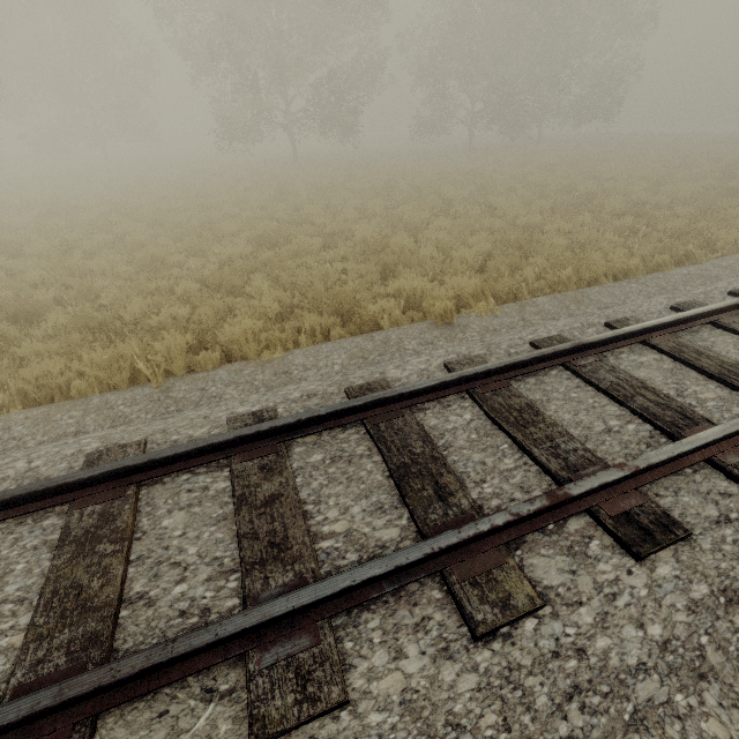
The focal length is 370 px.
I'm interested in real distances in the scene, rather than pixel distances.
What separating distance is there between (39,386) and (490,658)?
19.9ft

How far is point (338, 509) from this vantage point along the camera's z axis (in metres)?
2.82

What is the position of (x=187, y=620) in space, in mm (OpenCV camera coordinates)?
(-1100, 1519, 2234)

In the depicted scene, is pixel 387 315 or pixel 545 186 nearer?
pixel 387 315

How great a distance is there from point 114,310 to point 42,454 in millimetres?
4334

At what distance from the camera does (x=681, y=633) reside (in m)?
2.12

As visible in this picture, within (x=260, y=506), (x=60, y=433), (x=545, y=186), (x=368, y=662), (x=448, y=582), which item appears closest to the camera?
(x=368, y=662)

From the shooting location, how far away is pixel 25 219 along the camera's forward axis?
1455cm

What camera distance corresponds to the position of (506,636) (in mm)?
2094

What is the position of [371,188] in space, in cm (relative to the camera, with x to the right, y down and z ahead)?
(8, -789, 1612)

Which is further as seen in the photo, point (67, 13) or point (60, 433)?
point (67, 13)

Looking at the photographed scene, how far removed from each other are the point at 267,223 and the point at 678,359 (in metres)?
10.5

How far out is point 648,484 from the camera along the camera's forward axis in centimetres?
289

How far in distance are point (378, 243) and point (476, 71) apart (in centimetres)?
3002

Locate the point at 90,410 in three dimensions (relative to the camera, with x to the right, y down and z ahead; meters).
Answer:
(-3.17, 0.47, 4.20)

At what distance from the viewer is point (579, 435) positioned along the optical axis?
11.0 feet

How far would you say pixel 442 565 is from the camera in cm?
236

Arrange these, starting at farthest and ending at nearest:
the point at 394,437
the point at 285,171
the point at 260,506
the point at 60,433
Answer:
the point at 285,171 → the point at 60,433 → the point at 394,437 → the point at 260,506

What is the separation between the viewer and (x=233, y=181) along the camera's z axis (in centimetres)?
2034

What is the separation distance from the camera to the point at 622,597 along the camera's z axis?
87.7 inches

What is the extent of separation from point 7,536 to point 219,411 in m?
1.78

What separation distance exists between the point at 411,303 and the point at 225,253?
5276mm

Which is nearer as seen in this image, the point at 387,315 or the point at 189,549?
the point at 189,549
